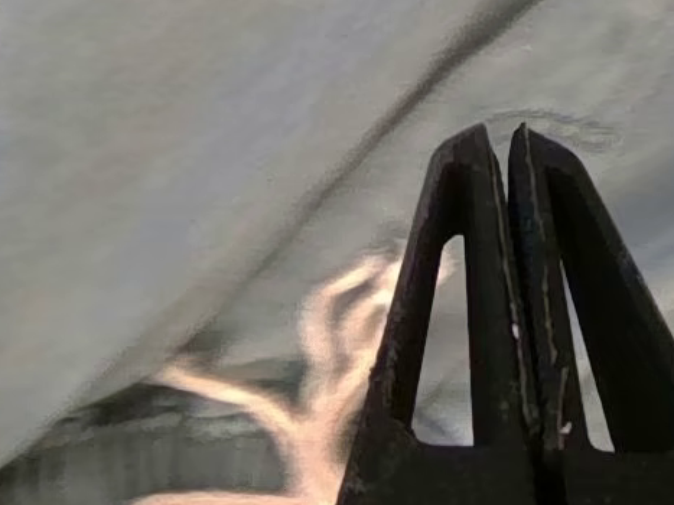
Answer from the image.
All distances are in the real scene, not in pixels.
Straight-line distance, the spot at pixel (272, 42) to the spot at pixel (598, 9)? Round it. Roughly 3 in in a straight line.
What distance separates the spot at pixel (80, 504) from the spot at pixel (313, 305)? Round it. Around 4 in, point to point.
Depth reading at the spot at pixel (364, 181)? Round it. About 10 in from the camera.
